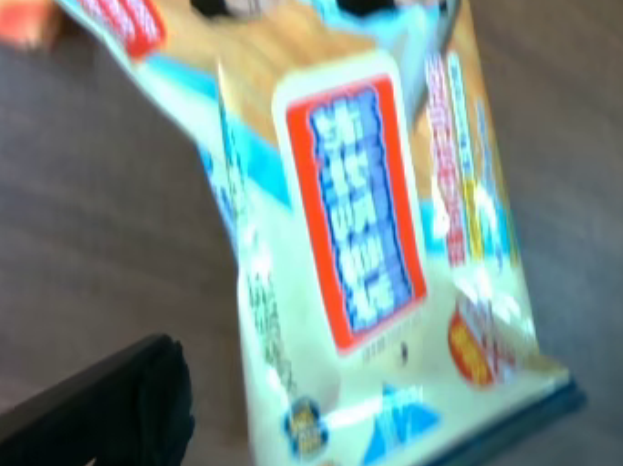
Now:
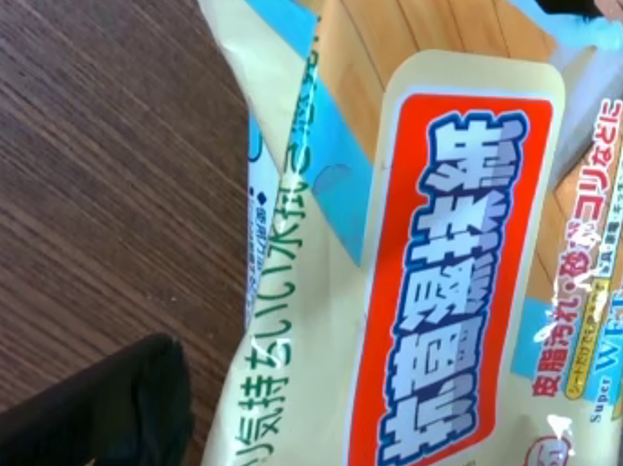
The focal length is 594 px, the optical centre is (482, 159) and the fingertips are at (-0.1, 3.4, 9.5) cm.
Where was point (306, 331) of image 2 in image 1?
[275, 259]
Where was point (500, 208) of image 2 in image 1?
[376, 149]
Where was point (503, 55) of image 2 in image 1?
[341, 58]
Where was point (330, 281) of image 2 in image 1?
[279, 226]
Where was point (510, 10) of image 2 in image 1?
[335, 31]
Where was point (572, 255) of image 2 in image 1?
[442, 164]
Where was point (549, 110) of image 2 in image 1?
[388, 79]
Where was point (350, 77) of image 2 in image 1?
[247, 106]
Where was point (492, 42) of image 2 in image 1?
[330, 54]
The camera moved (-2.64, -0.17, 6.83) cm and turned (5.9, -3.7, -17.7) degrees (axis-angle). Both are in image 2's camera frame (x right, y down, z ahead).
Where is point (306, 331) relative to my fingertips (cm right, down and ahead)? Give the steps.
In image 1: (275, 259)
Lens distortion: small
Corrected for the turn = (275, 259) rotated by (-5.9, 3.7, 17.7) degrees = (284, 257)
Parallax in y = 257 - 331 = -74 px
Pixels from centre = 257 - 159 = 98 px
Depth = (focal length * move down - pixels from centre * move ahead) / parallax = (594 * (-0.17) - 98 * 6.83) / (-74) = (-100.98 - 669.34) / (-74) = -770.32 / (-74) = 10.4 cm
Right of the camera = (x - centre x) * depth / focal length = (306 - 482) * 10.4 / 594 = -3.1 cm
Down from the camera = (y - centre y) * depth / focal length = (331 - 159) * 10.4 / 594 = 3.0 cm
From the fingertips = (right, down, depth) - fingertips = (-3.1, 3.0, 10.4) - (-0.1, 3.4, 9.5) = (-3.0, -0.4, 0.9) cm
If I closed now, would that point be between the fingertips? maybe
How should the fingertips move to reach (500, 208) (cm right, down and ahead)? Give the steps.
In image 1: (376, 149)
Lens distortion: small
Corrected for the turn = (376, 149) rotated by (-5.9, 3.7, 17.7) degrees = (413, 183)
Parallax in x = 413 - 500 = -87 px
Pixels from centre = 413 - 482 = -69 px
Depth = (focal length * move right - pixels from centre * move ahead) / parallax = (594 * (-2.64) - (-69) * 6.83) / (-87) = (-1568.16 - (-471.27)) / (-87) = -1096.89 / (-87) = 12.6 cm
Right of the camera = (x - centre x) * depth / focal length = (500 - 482) * 12.6 / 594 = 0.4 cm
Down from the camera = (y - centre y) * depth / focal length = (208 - 159) * 12.6 / 594 = 1.0 cm
From the fingertips = (right, down, depth) - fingertips = (0.4, 1.0, 12.6) - (-0.1, 3.4, 9.5) = (0.5, -2.4, 3.1) cm
If I closed now, would that point be between the fingertips? no
